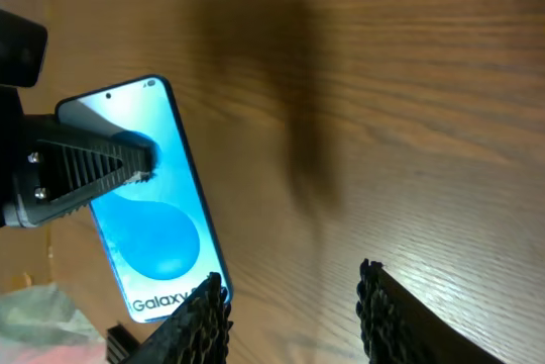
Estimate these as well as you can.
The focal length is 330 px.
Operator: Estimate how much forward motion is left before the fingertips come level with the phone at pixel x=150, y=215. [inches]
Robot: 4.4 in
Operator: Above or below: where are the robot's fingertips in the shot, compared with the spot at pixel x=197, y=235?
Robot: Below
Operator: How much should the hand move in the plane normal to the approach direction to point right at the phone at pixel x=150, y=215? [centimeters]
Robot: Left 8.5 cm; down 3.8 cm
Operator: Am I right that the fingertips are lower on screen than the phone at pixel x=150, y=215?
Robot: Yes
